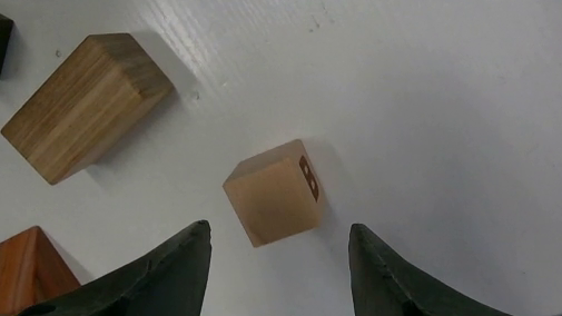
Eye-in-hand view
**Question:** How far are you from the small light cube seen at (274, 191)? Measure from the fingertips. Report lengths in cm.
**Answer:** Approximately 2.3 cm

